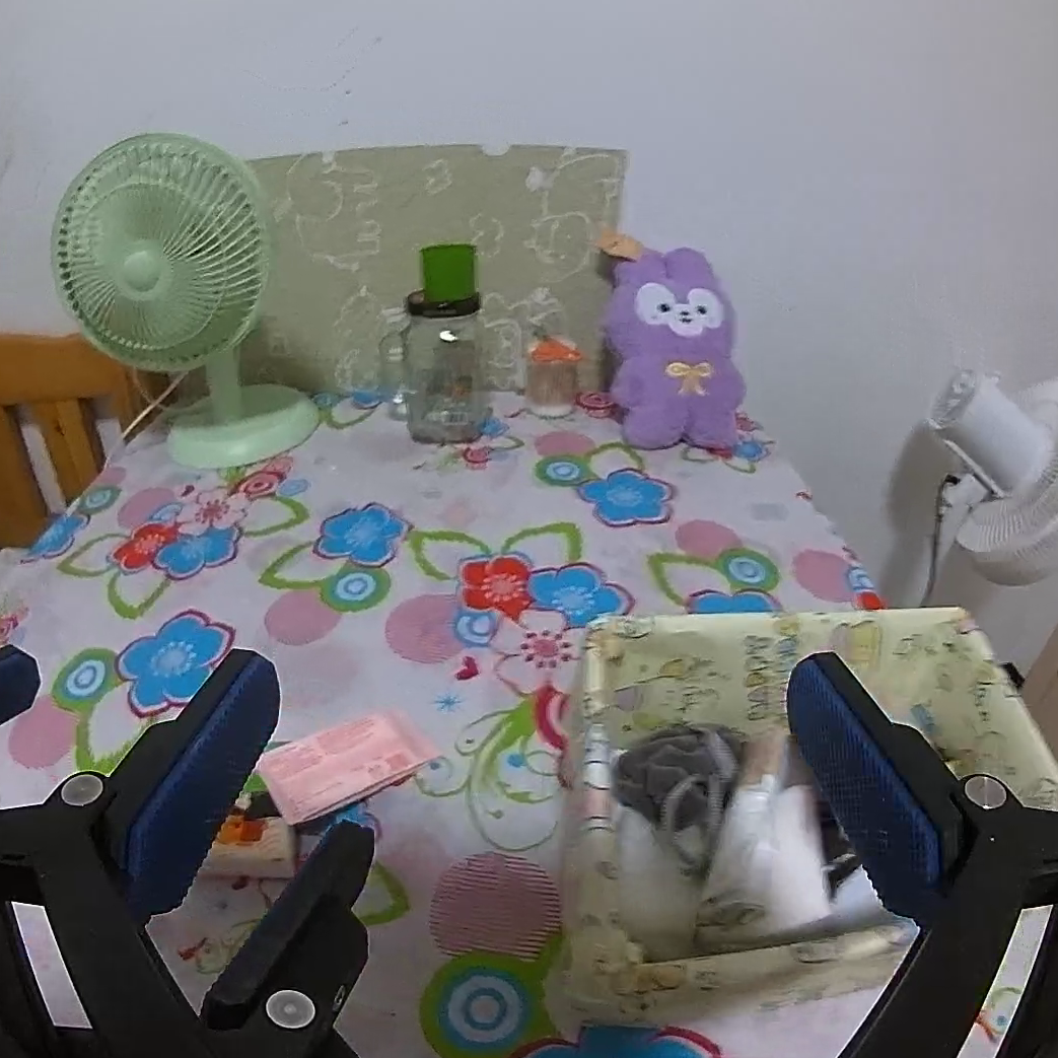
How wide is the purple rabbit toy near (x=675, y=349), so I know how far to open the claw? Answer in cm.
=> 13.5cm
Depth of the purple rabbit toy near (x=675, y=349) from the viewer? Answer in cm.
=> 58.5cm
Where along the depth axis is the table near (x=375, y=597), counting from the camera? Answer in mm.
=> 409mm
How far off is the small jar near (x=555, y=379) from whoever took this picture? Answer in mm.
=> 635mm
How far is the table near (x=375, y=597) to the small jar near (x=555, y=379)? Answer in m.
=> 0.318m
